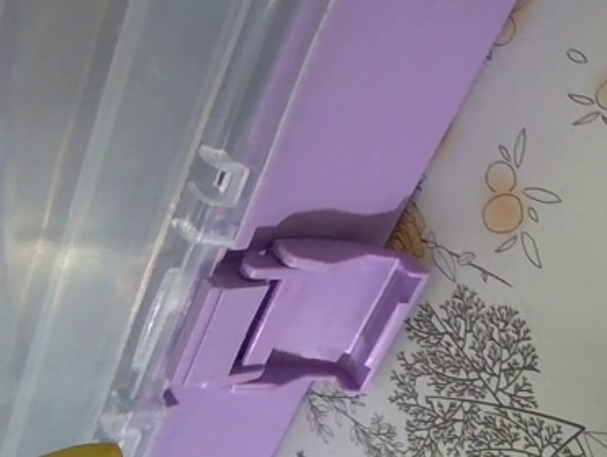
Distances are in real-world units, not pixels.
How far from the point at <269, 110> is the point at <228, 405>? About 9.6 cm
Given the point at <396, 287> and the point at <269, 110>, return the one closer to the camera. The point at <269, 110>
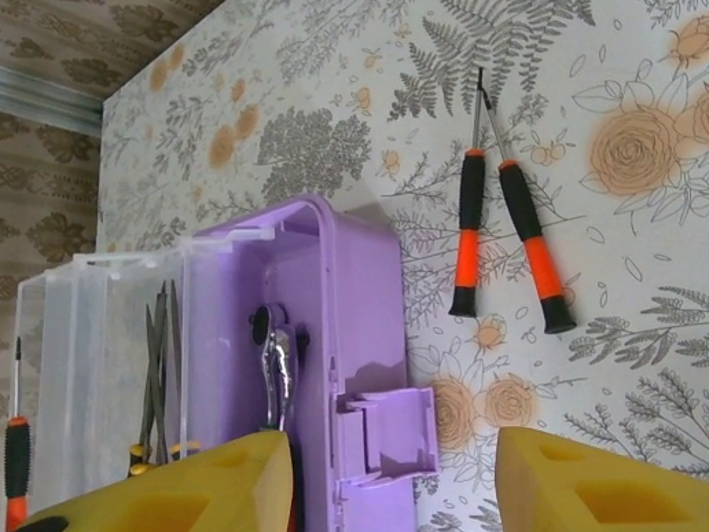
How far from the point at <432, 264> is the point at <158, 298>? About 19.8 cm
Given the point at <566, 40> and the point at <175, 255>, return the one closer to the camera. The point at <566, 40>
